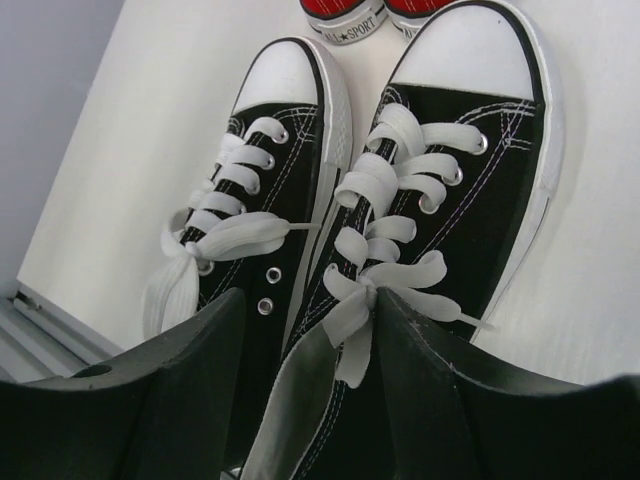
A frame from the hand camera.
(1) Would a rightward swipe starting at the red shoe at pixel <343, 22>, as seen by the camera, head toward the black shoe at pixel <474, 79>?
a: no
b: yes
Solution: b
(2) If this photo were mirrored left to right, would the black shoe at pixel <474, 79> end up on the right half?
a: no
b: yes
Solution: a
